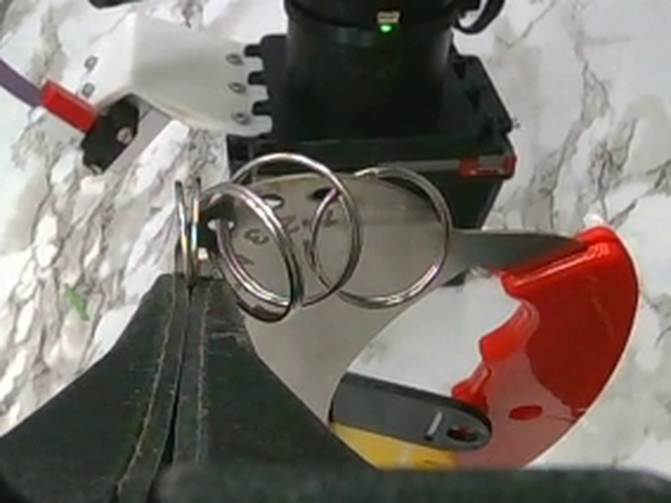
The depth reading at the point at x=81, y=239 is 0.477 m.
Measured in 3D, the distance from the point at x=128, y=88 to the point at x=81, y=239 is 0.191 m.
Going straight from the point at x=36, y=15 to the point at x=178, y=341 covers 0.536 m.
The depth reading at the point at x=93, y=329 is 0.446 m.
